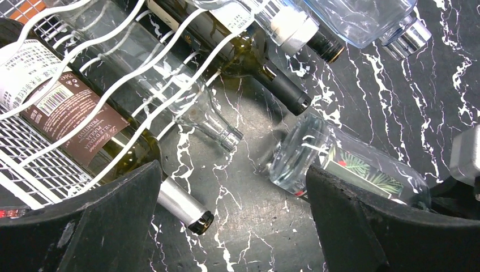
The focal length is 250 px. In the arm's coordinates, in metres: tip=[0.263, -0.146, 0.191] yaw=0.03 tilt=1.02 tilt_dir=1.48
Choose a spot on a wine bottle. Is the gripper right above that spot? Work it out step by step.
Wine bottle: pixel (242, 60)
Where the gripper would land: (207, 169)
Error right in the picture ~ 0.033 m
Error up in the picture ~ 0.124 m
Picture right, in the arm's axes = (cos(yaw), sin(yaw)) = (cos(0.03), sin(0.03)) = (1.000, 0.030)
Picture up, in the arm's axes = (-sin(yaw), cos(yaw)) = (-0.030, 1.000)
Move = error right * picture right + error up * picture up = 0.033 * (1.000, 0.030) + 0.124 * (-0.030, 1.000) = (0.029, 0.125) m
Goal = tip + move = (0.263, -0.146) + (0.029, 0.125) = (0.292, -0.021) m
Distance to move = sqrt(0.029**2 + 0.125**2) = 0.128 m
Lined up (within 0.02 m)? 0.128 >= 0.02, so no
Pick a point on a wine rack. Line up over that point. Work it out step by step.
Wine rack: pixel (42, 177)
Where the gripper would land: (207, 169)
Error right in the picture ~ -0.131 m
Error up in the picture ~ -0.008 m
Picture right, in the arm's axes = (cos(yaw), sin(yaw)) = (cos(0.03), sin(0.03)) = (1.000, 0.030)
Picture up, in the arm's axes = (-sin(yaw), cos(yaw)) = (-0.030, 1.000)
Move = error right * picture right + error up * picture up = -0.131 * (1.000, 0.030) + (-0.008) * (-0.030, 1.000) = (-0.131, -0.012) m
Goal = tip + move = (0.263, -0.146) + (-0.131, -0.012) = (0.132, -0.158) m
Distance to move = sqrt((-0.131)**2 + (-0.012)**2) = 0.132 m
Already lined up (within 0.02 m)? 0.132 >= 0.02, so no
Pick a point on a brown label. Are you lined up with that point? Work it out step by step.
Brown label: pixel (65, 106)
Where the gripper would land: (207, 169)
Error right in the picture ~ -0.136 m
Error up in the picture ~ 0.054 m
Picture right, in the arm's axes = (cos(yaw), sin(yaw)) = (cos(0.03), sin(0.03)) = (1.000, 0.030)
Picture up, in the arm's axes = (-sin(yaw), cos(yaw)) = (-0.030, 1.000)
Move = error right * picture right + error up * picture up = -0.136 * (1.000, 0.030) + 0.054 * (-0.030, 1.000) = (-0.138, 0.050) m
Goal = tip + move = (0.263, -0.146) + (-0.138, 0.050) = (0.125, -0.096) m
Distance to move = sqrt((-0.138)**2 + 0.050**2) = 0.147 m
Lined up (within 0.02 m)? 0.147 >= 0.02, so no
